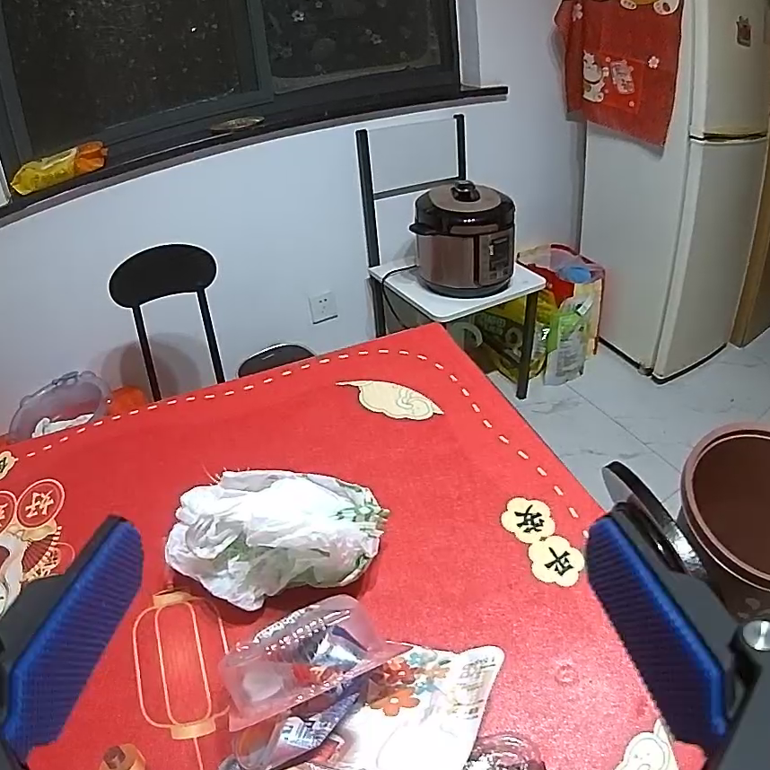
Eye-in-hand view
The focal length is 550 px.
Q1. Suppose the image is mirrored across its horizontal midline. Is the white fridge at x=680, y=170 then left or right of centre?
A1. Right

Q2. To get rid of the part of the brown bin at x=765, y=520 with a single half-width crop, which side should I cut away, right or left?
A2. Right

